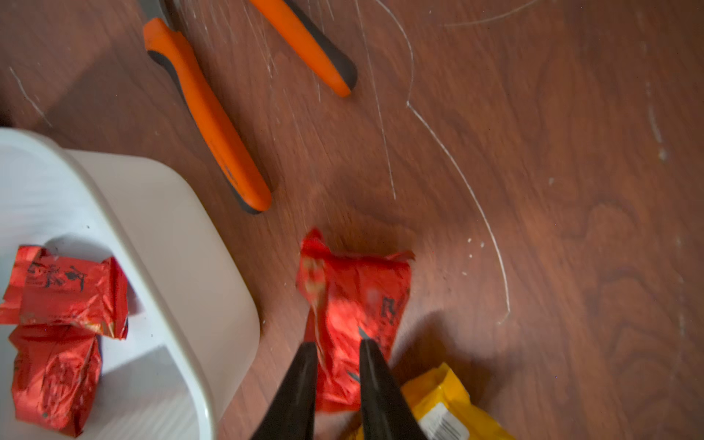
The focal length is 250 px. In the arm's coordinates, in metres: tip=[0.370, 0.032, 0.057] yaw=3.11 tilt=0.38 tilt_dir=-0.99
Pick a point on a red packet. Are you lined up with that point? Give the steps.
Red packet: pixel (354, 290)
Going straight down, the gripper lands at: (349, 334)
Error right in the image ≈ 0.002 m
Error up in the image ≈ 0.019 m
Image right, in the arm's axes = (cos(yaw), sin(yaw)) = (cos(3.11), sin(3.11)) = (-1.000, 0.032)
Image up, in the arm's axes = (-sin(yaw), cos(yaw)) = (-0.032, -1.000)
Move = error right * image right + error up * image up = 0.002 * (-1.000, 0.032) + 0.019 * (-0.032, -1.000) = (-0.003, -0.019) m
New position = tip + move = (0.370, 0.032) + (-0.003, -0.019) = (0.367, 0.013) m
Length of the move = sqrt((-0.003)^2 + (-0.019)^2) = 0.019 m
Lined up (within 0.02 m)? 0.019 < 0.02, so yes
